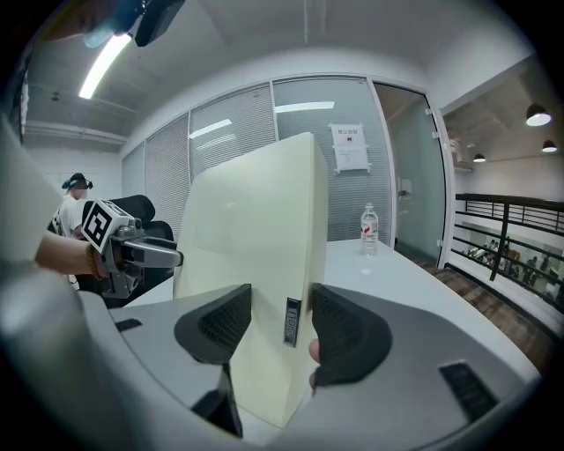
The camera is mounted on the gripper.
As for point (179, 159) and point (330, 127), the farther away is point (179, 159).
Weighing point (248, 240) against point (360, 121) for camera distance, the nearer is point (248, 240).
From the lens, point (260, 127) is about 117 cm away.
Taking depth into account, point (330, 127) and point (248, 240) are 143 cm apart.
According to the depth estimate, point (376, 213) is 115 cm from the camera.
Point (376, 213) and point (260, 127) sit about 144 cm from each other.
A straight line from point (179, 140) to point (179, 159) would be 28 cm long.
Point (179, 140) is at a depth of 133 cm.
